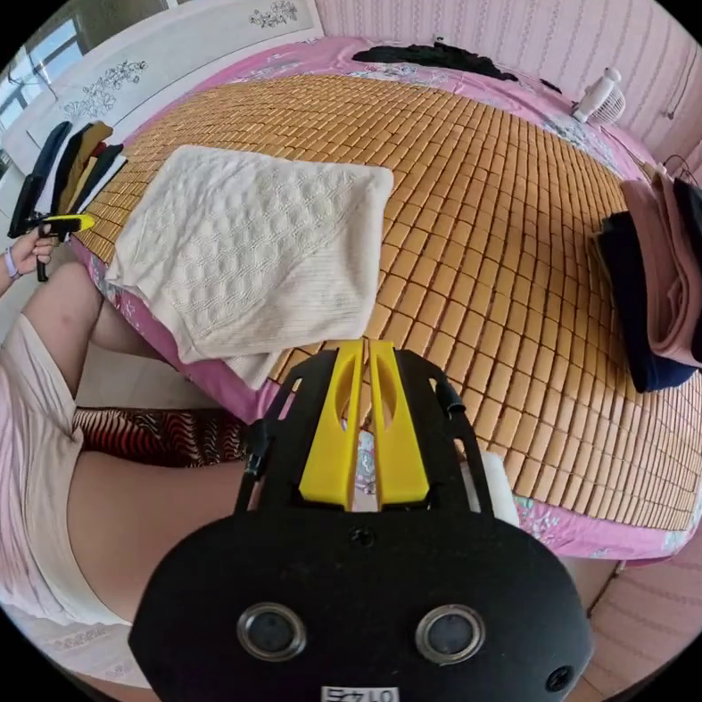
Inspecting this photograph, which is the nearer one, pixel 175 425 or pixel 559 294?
pixel 559 294

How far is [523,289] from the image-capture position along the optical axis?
0.815 ft

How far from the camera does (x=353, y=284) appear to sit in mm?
251

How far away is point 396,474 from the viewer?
62 millimetres

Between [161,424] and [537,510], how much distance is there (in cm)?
52.6

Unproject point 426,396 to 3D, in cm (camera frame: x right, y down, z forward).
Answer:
(2.6, 1.6, 8.4)

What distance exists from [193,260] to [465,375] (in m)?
0.350

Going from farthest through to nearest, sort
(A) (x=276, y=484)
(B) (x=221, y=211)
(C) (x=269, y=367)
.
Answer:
(B) (x=221, y=211)
(C) (x=269, y=367)
(A) (x=276, y=484)

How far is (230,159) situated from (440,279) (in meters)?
0.421

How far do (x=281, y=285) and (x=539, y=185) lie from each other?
45.7cm

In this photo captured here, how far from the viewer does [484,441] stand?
214 mm

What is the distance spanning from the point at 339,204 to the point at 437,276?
6.06 inches

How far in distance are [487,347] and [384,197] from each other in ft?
0.728

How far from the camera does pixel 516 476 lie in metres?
0.201

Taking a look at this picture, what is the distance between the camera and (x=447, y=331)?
242mm

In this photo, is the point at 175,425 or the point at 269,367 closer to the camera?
the point at 269,367

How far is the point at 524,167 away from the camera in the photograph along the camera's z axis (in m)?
0.312

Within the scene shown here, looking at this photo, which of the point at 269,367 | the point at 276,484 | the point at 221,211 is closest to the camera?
the point at 276,484

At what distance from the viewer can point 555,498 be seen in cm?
18.8

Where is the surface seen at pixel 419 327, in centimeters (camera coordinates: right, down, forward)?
(6.9, -2.3, 24.4)

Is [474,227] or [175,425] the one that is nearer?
[474,227]

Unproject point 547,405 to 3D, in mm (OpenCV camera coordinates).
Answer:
(209, 61, 214)

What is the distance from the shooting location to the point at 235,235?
11.10 inches
